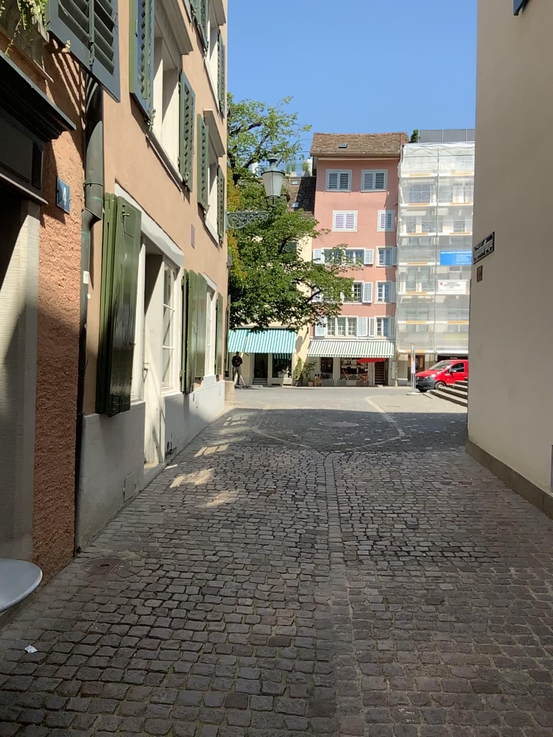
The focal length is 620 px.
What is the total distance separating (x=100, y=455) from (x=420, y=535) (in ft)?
7.79

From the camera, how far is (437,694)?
8.06 ft

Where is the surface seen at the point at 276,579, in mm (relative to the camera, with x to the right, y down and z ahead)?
(-7, 1238, 3596)

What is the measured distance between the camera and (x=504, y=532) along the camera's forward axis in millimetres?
4457

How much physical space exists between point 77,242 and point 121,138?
1676 mm

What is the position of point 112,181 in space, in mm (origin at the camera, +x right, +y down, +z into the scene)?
(-1239, -1386, 4621)

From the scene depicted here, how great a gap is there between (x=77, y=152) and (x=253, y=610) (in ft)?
9.16

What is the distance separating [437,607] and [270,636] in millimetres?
930

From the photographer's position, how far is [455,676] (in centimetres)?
258

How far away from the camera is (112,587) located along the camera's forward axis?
339cm

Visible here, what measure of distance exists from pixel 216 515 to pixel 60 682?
2363mm

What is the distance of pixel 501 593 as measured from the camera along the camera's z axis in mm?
3414

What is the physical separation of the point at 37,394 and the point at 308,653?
188 cm

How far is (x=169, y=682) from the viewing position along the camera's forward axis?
98.7 inches

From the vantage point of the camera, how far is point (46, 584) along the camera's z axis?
11.1 feet

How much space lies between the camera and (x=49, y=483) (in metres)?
3.46

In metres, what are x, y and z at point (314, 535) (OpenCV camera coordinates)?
(0.26, 1.20, 4.37)

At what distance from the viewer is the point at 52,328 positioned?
11.3 ft
